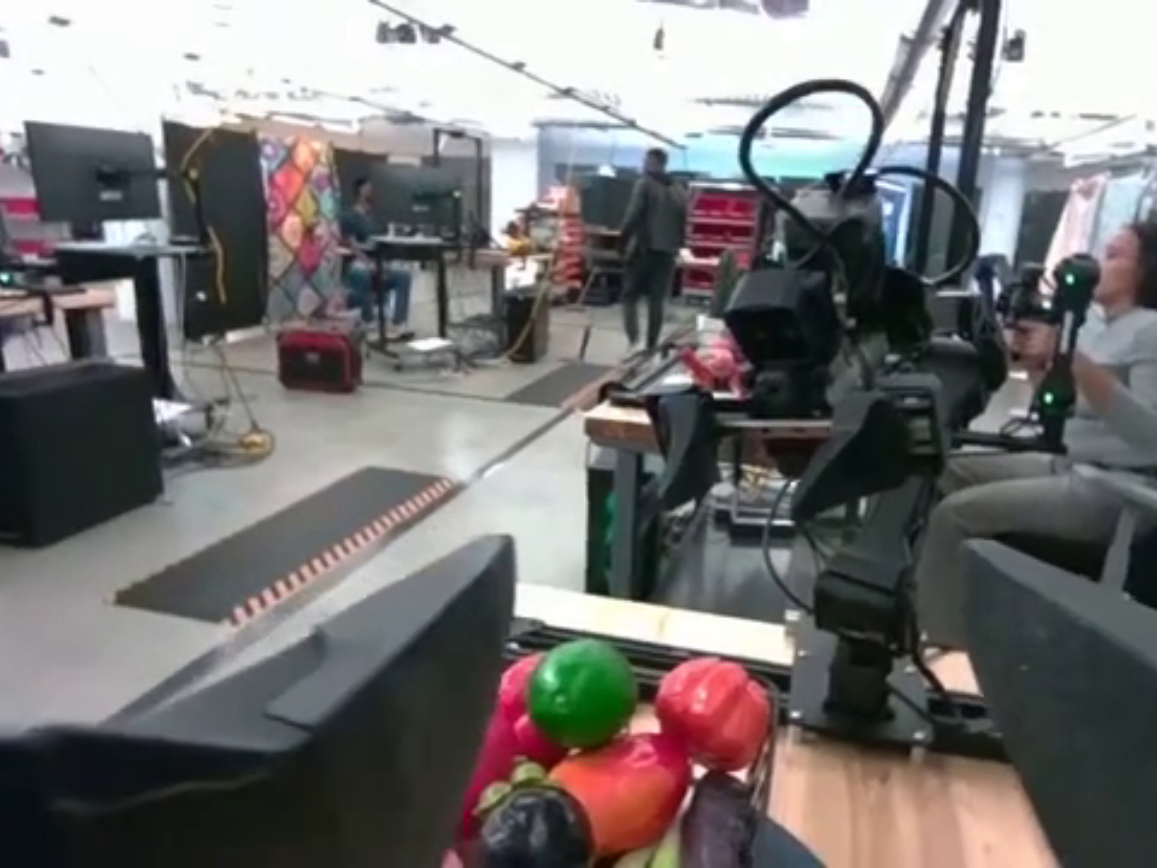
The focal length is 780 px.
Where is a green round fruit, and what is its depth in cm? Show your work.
Pixel: (582, 678)
Edge pixels: (529, 693), (637, 693)
Size in pixels = 637 - 529 = 108 px
True size ≈ 6.7 cm
Depth = focal length · true size / size in pixels = 780 · 6.7 / 108 = 48.4 cm
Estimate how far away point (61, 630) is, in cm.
231.1
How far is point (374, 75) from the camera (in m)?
5.27
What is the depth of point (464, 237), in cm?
554.3
